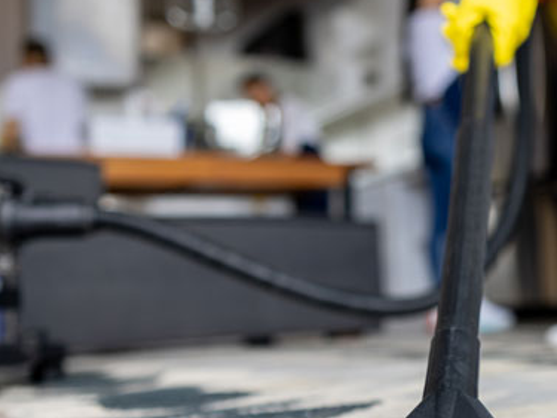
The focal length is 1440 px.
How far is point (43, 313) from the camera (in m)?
2.967
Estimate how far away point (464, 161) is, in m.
1.481
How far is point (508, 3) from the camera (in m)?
1.621
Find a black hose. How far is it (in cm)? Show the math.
Position in the image: (329, 292)
Edge pixels: (97, 226), (525, 191)
Apparent span = sqrt((525 - 97)^2 + (226 - 191)^2) = 429 px
True span ≈ 56.3 cm
Distance = focal length * true span / apparent span = 1440 * 56.3 / 429 = 189.0 cm
